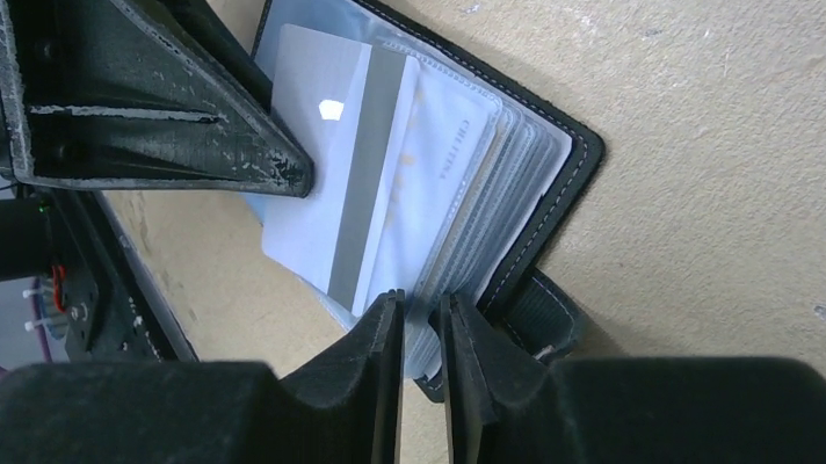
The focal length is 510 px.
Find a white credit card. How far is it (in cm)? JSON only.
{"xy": [345, 81], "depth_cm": 15.9}
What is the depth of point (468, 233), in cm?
14.0
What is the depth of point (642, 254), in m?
0.126
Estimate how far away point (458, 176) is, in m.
0.136
